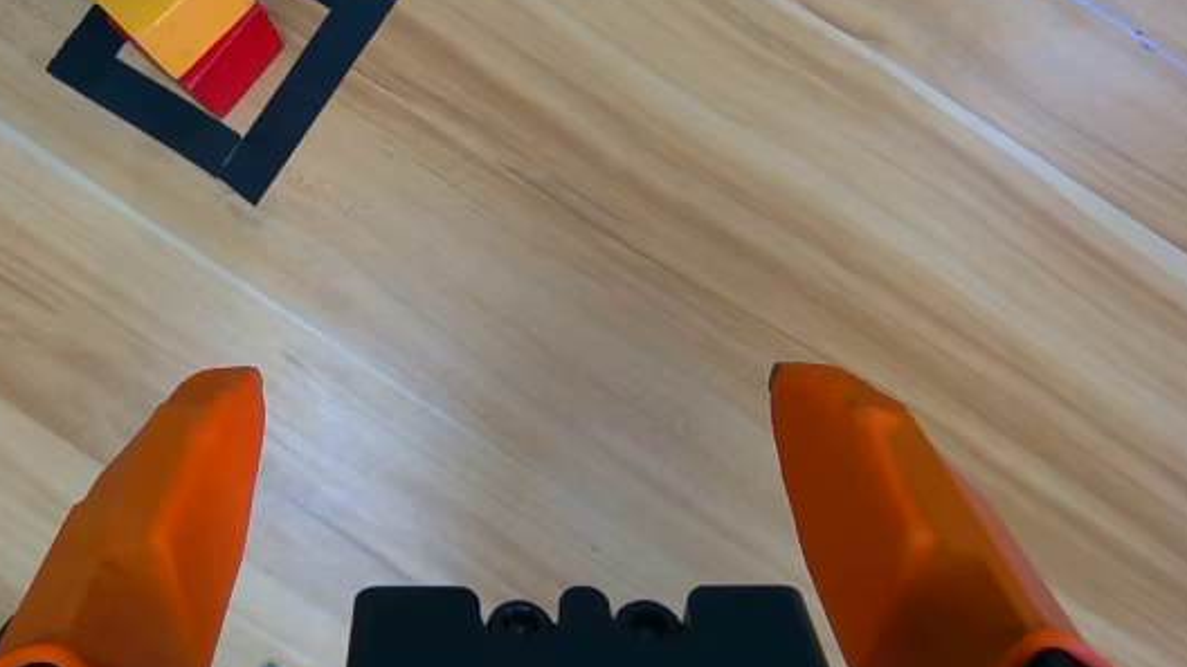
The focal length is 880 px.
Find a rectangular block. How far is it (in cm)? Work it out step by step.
Pixel: (246, 52)
Edges: (200, 100), (273, 27)
Apparent size = sqrt((273 - 200)**2 + (100 - 27)**2) = 103 px
Actual size ~ 3.9 cm
Depth = focal length * actual size / apparent size = 880 * 3.9 / 103 = 33.3 cm
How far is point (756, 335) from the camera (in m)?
0.352
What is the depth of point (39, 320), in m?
0.348
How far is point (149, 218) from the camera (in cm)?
35.0
